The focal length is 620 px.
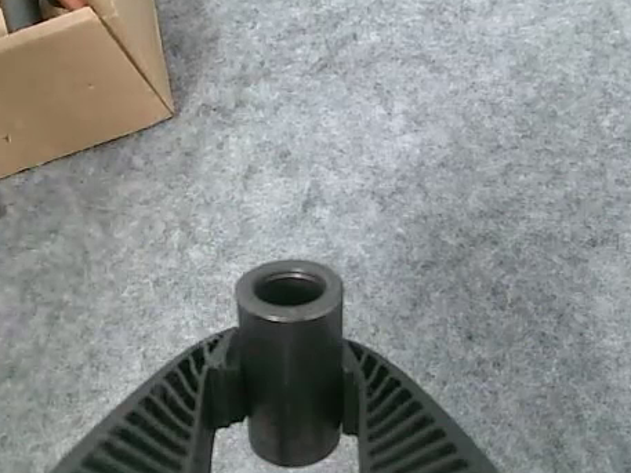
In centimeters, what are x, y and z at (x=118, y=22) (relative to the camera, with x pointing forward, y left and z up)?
(22.9, 7.1, 7.7)

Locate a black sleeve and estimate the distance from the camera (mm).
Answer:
[289,319], 98 mm

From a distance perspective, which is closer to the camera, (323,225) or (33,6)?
(323,225)

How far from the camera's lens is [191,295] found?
250mm

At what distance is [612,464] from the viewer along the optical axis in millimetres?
198

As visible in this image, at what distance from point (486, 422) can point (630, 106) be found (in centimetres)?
13.6

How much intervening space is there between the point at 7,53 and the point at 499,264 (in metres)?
0.194

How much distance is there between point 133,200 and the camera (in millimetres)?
272

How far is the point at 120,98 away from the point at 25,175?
0.215 feet

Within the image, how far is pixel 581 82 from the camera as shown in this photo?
9.92 inches

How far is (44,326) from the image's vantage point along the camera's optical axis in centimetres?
25.7

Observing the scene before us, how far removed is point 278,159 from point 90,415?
126 mm

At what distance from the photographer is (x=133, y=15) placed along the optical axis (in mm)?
251

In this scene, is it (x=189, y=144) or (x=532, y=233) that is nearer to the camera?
(x=532, y=233)

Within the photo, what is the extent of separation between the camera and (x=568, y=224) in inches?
9.08

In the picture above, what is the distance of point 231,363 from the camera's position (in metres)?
0.114

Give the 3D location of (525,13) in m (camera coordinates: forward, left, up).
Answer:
(0.270, -0.091, 0.097)

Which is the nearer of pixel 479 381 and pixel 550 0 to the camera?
pixel 479 381
